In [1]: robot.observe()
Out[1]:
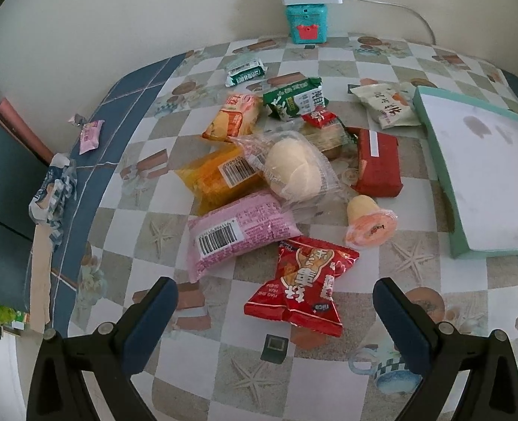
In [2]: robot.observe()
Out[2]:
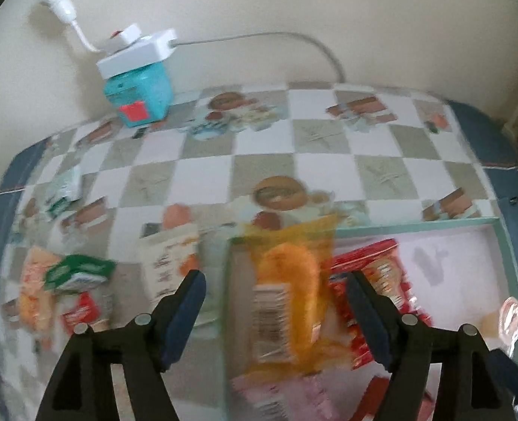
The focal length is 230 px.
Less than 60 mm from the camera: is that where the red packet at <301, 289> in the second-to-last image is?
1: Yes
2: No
2
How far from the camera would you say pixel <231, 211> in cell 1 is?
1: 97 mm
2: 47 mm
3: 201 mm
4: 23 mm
3
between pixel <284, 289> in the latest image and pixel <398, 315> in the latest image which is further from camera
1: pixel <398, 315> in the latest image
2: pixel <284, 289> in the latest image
2
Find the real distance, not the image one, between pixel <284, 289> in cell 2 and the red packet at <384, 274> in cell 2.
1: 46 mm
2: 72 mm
2
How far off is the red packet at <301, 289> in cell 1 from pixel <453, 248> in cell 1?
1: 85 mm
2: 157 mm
2
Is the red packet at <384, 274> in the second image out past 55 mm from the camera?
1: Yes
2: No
1
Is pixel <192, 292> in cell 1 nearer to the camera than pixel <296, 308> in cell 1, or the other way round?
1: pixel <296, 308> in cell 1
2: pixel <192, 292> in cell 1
1
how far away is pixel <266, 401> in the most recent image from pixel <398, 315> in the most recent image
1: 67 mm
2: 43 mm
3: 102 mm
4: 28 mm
3
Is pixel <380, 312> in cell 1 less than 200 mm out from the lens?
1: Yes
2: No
1
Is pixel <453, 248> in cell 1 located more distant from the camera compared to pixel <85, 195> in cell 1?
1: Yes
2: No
2
